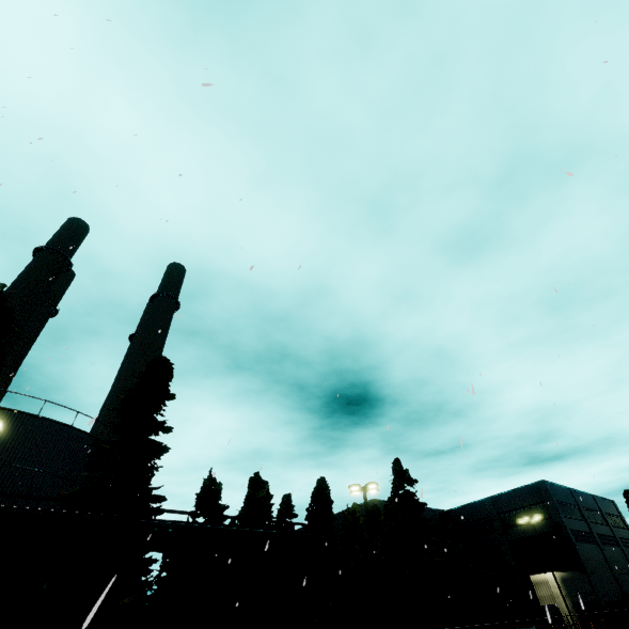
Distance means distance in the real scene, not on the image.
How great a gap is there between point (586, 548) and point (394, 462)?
3012cm

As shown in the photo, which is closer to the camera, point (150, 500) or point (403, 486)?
point (150, 500)

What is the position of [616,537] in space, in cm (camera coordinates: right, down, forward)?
(4374, 3215, 4765)

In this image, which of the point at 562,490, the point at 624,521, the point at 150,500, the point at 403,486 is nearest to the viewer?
the point at 150,500

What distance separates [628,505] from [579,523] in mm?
37969

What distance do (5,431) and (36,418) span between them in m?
1.61

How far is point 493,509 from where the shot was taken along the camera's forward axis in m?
47.8

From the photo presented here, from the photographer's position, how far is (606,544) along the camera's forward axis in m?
44.9

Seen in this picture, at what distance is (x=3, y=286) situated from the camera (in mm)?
21434

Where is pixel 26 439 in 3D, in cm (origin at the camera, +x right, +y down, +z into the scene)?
(-1746, 757, 2127)

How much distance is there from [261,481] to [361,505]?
16114 millimetres

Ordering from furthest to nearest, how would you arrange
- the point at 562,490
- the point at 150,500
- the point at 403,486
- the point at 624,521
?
the point at 624,521 → the point at 562,490 → the point at 403,486 → the point at 150,500

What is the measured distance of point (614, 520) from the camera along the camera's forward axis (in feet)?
169

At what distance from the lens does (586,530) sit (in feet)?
144

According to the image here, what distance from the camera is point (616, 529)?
49956mm

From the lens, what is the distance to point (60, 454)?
22.3 metres

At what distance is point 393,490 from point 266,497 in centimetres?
1592

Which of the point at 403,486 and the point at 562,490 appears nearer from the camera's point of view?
the point at 403,486

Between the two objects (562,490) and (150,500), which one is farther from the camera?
(562,490)

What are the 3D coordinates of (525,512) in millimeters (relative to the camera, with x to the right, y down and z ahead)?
(28505, 26472, 44758)

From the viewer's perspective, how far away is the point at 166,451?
22.7 metres

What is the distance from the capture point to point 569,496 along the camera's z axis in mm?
46804

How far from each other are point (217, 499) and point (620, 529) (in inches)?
2391
